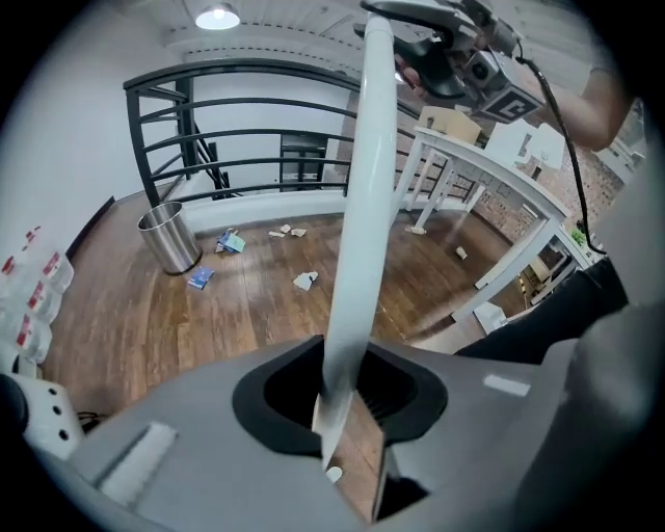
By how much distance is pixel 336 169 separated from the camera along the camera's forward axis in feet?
19.028

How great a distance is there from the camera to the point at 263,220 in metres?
1.036

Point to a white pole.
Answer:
(358, 209)

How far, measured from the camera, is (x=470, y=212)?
100.62 inches

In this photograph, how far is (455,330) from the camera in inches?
26.85

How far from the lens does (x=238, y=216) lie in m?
0.941

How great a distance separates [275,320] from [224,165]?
35.78 inches

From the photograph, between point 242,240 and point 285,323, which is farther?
point 242,240

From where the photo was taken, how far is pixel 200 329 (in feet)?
1.574

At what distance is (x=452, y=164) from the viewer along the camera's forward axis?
89.5 cm

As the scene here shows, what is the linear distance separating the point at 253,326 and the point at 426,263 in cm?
112.8

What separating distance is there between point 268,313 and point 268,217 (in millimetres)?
718

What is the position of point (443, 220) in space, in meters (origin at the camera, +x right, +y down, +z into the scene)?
(1.411, -0.515, 1.738)

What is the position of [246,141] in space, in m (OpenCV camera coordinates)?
(-2.672, -3.699, 3.798)

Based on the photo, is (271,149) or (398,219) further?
(271,149)

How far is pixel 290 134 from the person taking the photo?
0.782 metres

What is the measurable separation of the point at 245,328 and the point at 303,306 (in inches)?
10.03

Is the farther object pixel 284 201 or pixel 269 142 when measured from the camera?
pixel 269 142
